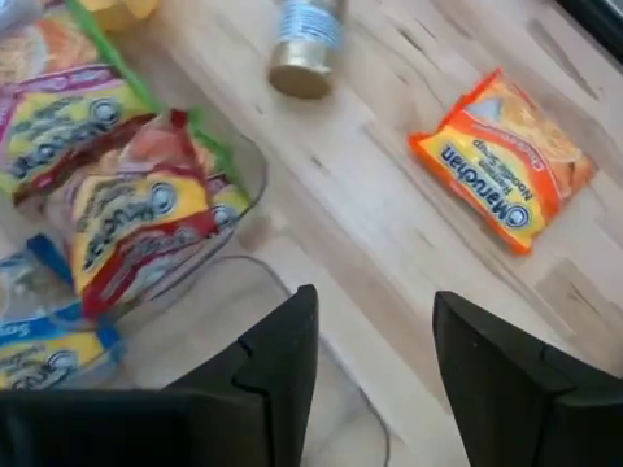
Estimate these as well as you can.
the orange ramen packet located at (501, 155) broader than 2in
yes
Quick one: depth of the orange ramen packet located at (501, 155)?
366mm
